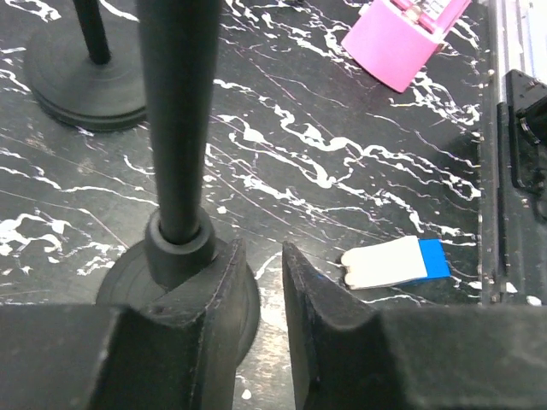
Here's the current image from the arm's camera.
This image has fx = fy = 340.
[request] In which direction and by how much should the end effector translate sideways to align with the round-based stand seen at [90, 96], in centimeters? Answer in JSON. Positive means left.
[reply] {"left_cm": 13.7}
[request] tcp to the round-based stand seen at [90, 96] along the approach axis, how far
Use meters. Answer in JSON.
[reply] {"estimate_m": 0.151}
